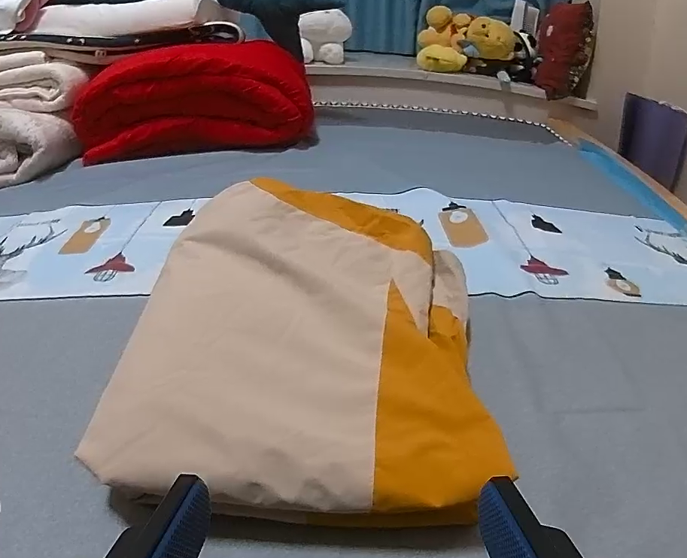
(1) Relative to the camera, is the spot at pixel x=86, y=141 nearer than the spot at pixel x=228, y=452? Answer yes or no.
Solution: no
(2) What's the z-distance of the spot at pixel x=608, y=530 from the camera, in cm? Number only.
Solution: 28.1
(3) How far do you reckon the spot at pixel x=86, y=141 is from the spot at pixel x=228, y=452, in cm? Number only.
Solution: 100.6
(4) Give me the depth of the spot at pixel x=59, y=379. Report lengths in cm. Number only.
Solution: 41.6
(5) Along the camera's depth axis, how much farther is the spot at pixel x=673, y=84 than the spot at pixel x=186, y=264, in cm? Number only.
Solution: 72.4
